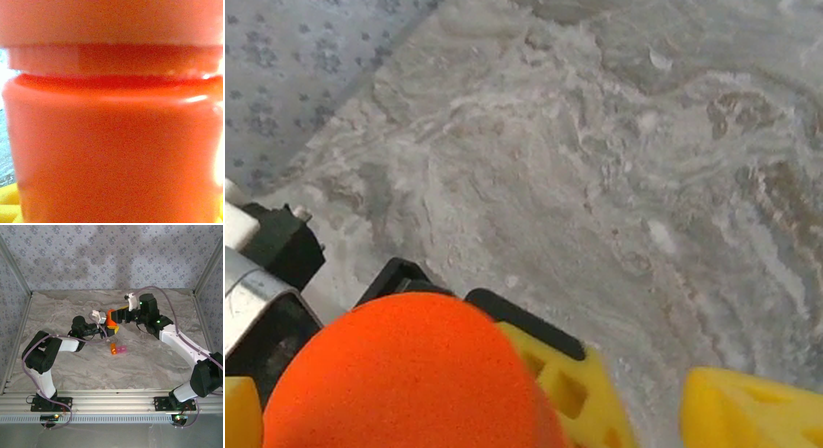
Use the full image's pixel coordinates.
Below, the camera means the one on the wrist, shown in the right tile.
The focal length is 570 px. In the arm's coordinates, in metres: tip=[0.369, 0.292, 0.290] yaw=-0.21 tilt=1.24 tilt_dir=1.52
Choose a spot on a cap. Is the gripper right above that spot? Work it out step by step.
Cap: at (397, 394)
Going straight down, the gripper lands at: (470, 400)
Gap right in the picture ≈ -0.010 m
Gap up in the picture ≈ 0.000 m
Picture right, in the arm's axes = (cos(yaw), sin(yaw)) = (cos(-0.21), sin(-0.21)) = (0.978, -0.208)
Picture up, in the arm's axes = (-sin(yaw), cos(yaw)) = (0.208, 0.978)
Move = gap right × picture right + gap up × picture up = -0.010 × (0.978, -0.208) + 0.000 × (0.208, 0.978) = (-0.010, 0.002) m
Goal = tip + move = (0.369, 0.292) + (-0.010, 0.002) = (0.359, 0.294) m
Distance to move = √((-0.010)² + 0.002²) = 0.010 m
Lined up (within 0.02 m)? 0.010 < 0.02, so yes
